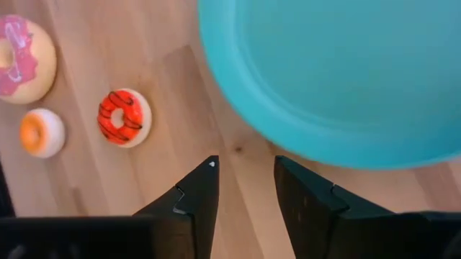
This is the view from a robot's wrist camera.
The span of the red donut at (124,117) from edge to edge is 47 millimetres.
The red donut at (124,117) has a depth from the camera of 193 millimetres.
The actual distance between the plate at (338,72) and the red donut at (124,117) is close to 165 millimetres.
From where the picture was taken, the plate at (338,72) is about 150 millimetres away.
